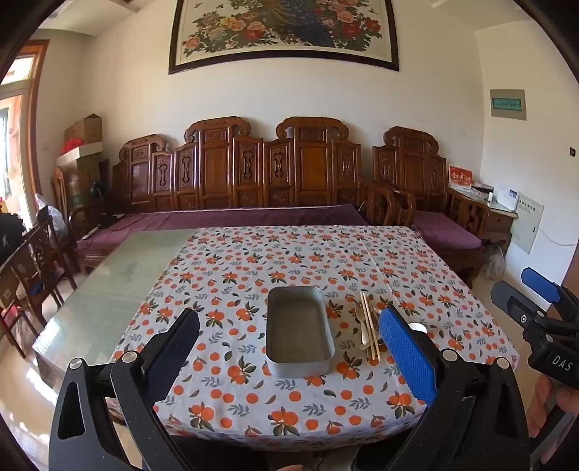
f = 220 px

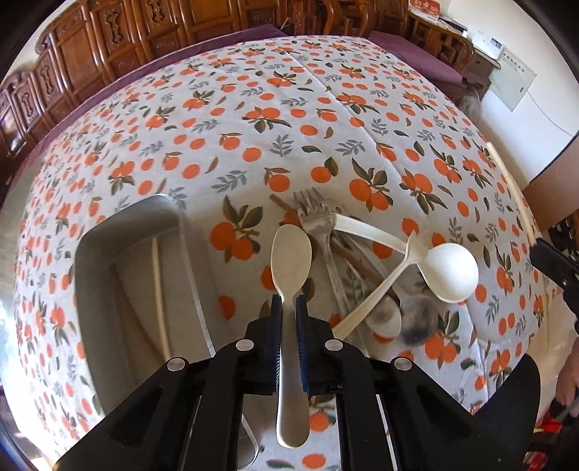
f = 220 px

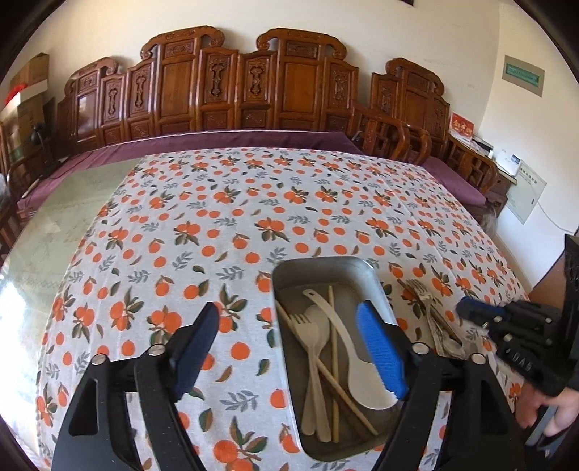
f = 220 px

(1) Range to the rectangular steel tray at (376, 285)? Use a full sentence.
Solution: Measured from the camera, the rectangular steel tray at (376, 285) is 0.24 m away.
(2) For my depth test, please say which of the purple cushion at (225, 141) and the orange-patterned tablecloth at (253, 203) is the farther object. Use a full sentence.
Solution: Of the purple cushion at (225, 141) and the orange-patterned tablecloth at (253, 203), the one sitting further away is the purple cushion.
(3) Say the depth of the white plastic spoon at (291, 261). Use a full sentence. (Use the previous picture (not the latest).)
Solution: By my estimate, the white plastic spoon at (291, 261) is 0.16 m from the camera.
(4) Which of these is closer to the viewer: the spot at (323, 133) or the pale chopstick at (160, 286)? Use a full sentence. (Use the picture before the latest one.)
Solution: Between the spot at (323, 133) and the pale chopstick at (160, 286), the lens is nearest to the pale chopstick at (160, 286).
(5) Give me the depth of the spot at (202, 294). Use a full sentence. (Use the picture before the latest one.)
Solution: The range from the camera to the spot at (202, 294) is 0.13 m.
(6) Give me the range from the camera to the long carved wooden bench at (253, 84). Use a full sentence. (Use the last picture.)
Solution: From the lens, the long carved wooden bench at (253, 84) is about 0.98 m away.
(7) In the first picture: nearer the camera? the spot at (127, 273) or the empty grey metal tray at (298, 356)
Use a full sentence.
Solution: In the comparison between the spot at (127, 273) and the empty grey metal tray at (298, 356), the closer to the camera is the empty grey metal tray at (298, 356).
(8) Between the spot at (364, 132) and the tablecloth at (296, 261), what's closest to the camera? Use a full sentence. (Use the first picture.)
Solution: The nearer to the camera, of the spot at (364, 132) and the tablecloth at (296, 261), is the tablecloth at (296, 261).
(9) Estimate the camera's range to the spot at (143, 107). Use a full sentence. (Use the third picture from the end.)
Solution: The camera's distance to the spot at (143, 107) comes out to 1.30 m.
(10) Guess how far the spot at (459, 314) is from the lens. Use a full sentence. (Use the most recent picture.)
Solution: The range from the camera to the spot at (459, 314) is 0.16 m.
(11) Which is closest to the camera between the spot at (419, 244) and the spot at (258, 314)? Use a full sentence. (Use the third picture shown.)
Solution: Comparing the spot at (419, 244) with the spot at (258, 314), the nearer to the camera is the spot at (258, 314).
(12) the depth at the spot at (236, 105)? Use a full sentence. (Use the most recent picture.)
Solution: The camera is separated from the spot at (236, 105) by 1.02 m.
